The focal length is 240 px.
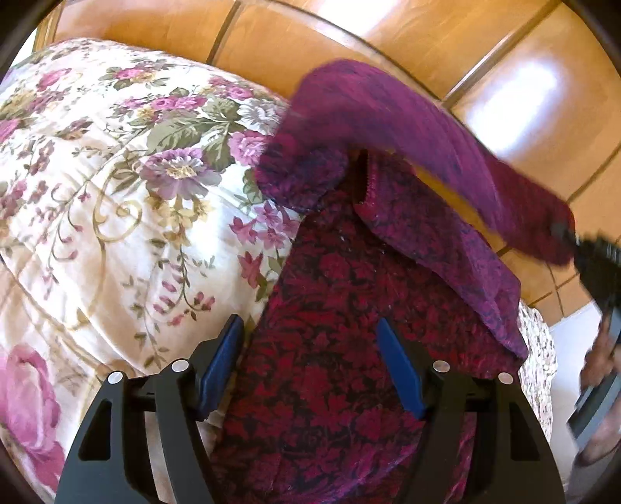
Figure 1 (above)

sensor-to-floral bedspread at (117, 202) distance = 4 in
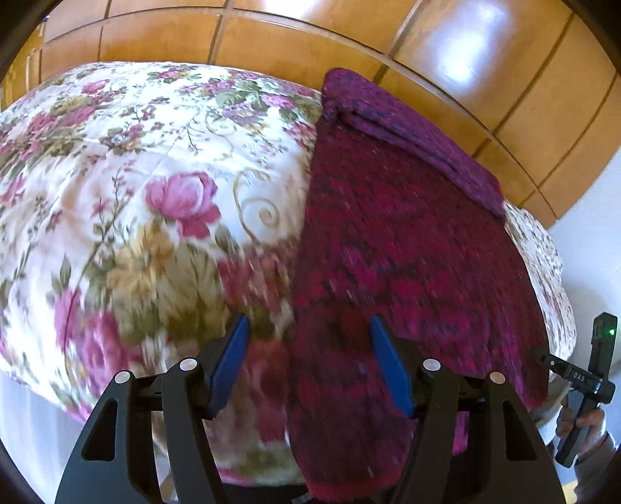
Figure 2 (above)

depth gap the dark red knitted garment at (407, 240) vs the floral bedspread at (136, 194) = 2 in
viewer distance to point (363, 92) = 12 in
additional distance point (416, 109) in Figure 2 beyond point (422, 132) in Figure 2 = 8 in
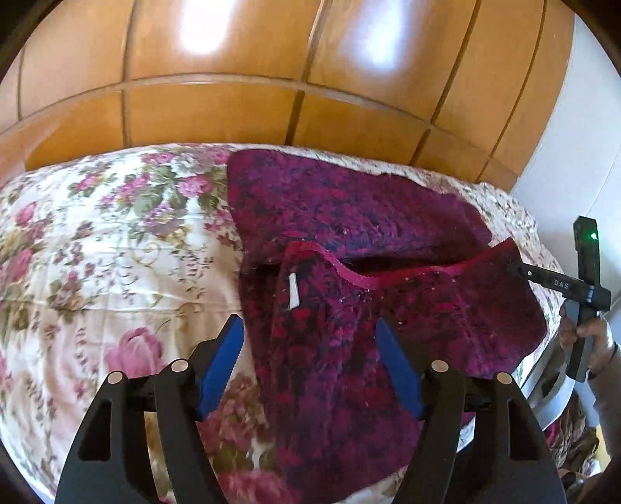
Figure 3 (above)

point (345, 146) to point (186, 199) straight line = 17 in
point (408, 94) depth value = 19 in
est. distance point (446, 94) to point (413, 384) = 30 in
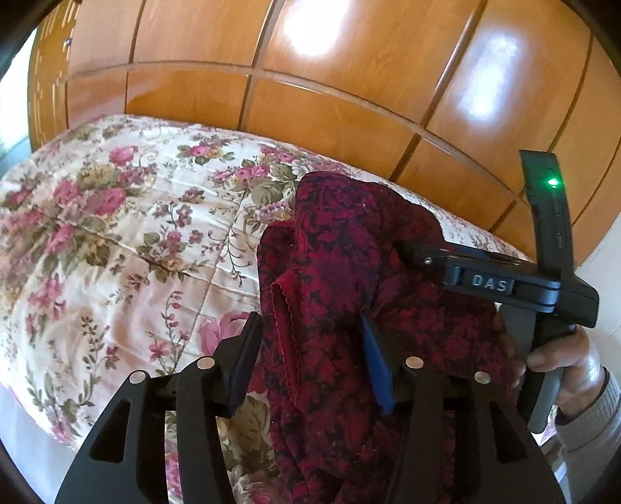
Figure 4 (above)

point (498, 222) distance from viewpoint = 23 in
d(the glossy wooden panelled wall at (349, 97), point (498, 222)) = 23 in
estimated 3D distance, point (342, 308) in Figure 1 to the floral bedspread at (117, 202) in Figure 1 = 6 in
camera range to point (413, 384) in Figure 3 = 3 in
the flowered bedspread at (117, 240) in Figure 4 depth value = 8 in
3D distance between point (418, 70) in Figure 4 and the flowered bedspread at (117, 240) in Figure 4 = 24 in
